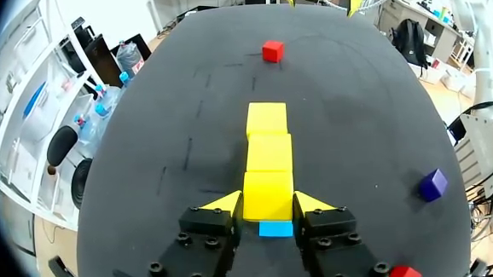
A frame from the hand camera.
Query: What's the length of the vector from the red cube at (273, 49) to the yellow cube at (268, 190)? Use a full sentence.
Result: In the real scene, the red cube at (273, 49) and the yellow cube at (268, 190) are separated by 267 mm, point to point.
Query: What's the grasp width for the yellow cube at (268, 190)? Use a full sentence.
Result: From the image, the width of the yellow cube at (268, 190) is estimated at 29 mm.
